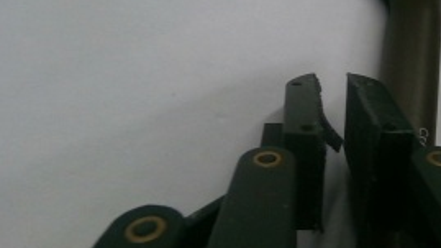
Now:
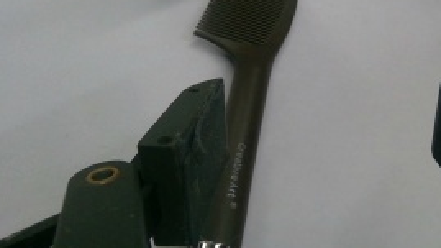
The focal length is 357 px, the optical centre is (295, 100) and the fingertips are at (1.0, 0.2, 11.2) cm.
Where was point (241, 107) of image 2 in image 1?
[411, 68]
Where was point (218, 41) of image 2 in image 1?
out of view
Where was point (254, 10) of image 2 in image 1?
out of view
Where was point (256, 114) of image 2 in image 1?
[430, 80]
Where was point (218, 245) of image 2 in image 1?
out of view
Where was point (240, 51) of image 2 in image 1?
out of view
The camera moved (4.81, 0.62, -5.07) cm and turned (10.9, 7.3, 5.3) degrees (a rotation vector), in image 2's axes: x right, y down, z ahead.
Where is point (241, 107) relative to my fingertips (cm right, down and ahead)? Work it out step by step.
Same point in image 1: (411, 68)
Lens distortion: small
Without the rotation = (411, 68) rotated by (-10.9, -7.3, -5.3) degrees = (362, 128)
Shift in x = 362 − 241 = 121 px
Pixels from centre = 362 − 295 = 67 px
Depth = (focal length × move right − pixels from centre × move ahead) / shift = (357 × 4.81 − 67 × (-5.07)) / 121 = (1717.17 − (-339.69)) / 121 = 2056.86 / 121 = 17.0 cm
Right of the camera = (x − centre x) × depth / focal length = (241 − 295) × 17.0 / 357 = -2.6 cm
Down from the camera = (y − centre y) × depth / focal length = (107 − 100) × 17.0 / 357 = 0.3 cm
Offset = (right, down, depth) − fingertips = (-2.6, 0.3, 17.0) − (1.0, 0.2, 11.2) = (-3.6, 0.1, 5.8) cm
Between the fingers? no
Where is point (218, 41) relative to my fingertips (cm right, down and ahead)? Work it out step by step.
Same point in image 1: out of view, so can't triangulate
Depth ≈ 19.3 cm
Right of the camera = (x − centre x) × depth / focal length = (218 − 295) × 19.3 / 357 = -4.2 cm
Down from the camera = (y − centre y) × depth / focal length = (41 − 100) × 19.3 / 357 = -3.2 cm
Offset = (right, down, depth) − fingertips = (-4.2, -3.2, 19.3) − (1.0, 0.2, 11.2) = (-5.2, -3.4, 8.1) cm
Between the fingers? no
